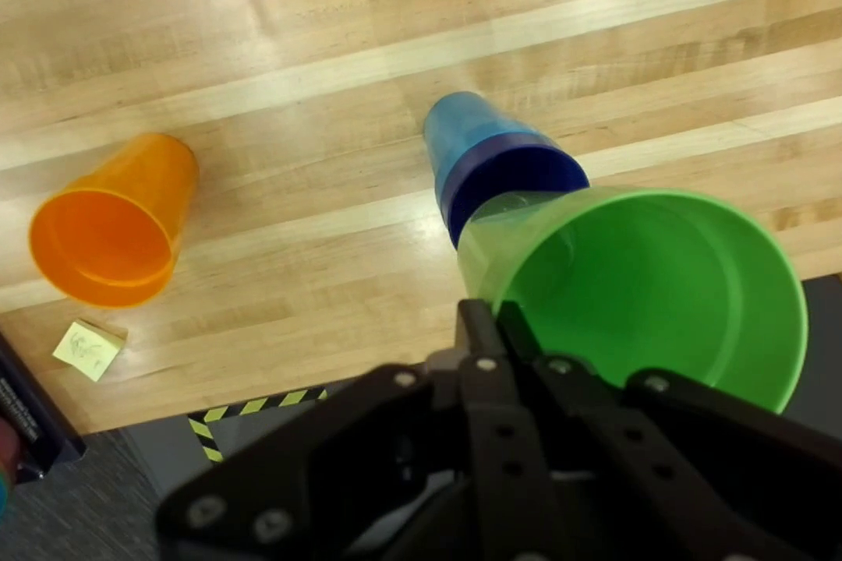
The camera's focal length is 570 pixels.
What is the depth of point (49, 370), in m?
0.59
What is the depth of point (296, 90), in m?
0.47
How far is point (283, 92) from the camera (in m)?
0.47
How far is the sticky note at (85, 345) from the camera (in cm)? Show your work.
Real span ≈ 5.1 cm
Endpoints: (66, 333), (112, 362)
Apparent span = √((112 − 66)² + (362 − 333)²) = 54 px
Depth = focal length × real span / apparent span = 570 × 5.1 / 54 = 53.8 cm
